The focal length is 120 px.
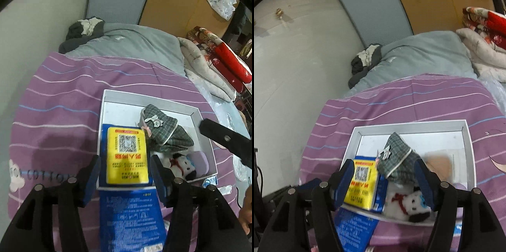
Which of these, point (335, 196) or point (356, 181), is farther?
point (356, 181)

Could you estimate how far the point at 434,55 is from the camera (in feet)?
1.567

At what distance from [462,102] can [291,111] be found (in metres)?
0.594

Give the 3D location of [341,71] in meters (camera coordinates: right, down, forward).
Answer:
(-0.246, -0.351, 0.677)

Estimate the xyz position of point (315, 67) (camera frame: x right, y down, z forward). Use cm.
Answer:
(-33.3, -30.0, 49.2)

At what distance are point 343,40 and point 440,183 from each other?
0.929 metres

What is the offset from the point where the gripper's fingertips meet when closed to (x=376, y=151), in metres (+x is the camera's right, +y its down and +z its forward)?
(-0.014, 0.020, 0.149)

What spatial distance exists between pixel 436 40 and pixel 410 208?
780 mm

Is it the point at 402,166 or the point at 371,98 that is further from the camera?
the point at 371,98

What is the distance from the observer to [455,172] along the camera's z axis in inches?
7.09

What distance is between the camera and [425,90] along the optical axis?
29.9 cm

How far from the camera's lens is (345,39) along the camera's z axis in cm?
68.0

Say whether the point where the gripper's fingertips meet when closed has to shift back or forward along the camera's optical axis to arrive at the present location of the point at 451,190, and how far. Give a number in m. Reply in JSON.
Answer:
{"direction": "back", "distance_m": 0.066}

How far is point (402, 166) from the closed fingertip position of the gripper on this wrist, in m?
0.071

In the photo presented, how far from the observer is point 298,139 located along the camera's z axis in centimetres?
42.5

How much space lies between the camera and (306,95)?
0.463 m

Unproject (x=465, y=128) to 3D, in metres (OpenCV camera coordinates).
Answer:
(0.173, 0.003, 0.198)

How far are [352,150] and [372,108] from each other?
0.131 meters

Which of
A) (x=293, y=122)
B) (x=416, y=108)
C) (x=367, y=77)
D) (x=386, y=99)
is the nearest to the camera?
(x=416, y=108)

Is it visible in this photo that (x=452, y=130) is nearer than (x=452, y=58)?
Yes

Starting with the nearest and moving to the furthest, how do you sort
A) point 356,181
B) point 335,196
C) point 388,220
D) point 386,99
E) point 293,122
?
point 335,196, point 388,220, point 356,181, point 386,99, point 293,122

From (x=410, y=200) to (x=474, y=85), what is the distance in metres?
0.350

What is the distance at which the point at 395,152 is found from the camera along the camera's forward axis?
0.206 m

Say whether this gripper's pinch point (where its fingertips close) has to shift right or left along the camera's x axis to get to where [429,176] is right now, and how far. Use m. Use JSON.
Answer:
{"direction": "right", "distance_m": 0.034}

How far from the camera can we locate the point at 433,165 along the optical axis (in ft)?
0.654

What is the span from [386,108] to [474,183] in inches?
10.69

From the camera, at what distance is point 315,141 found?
1.102 ft
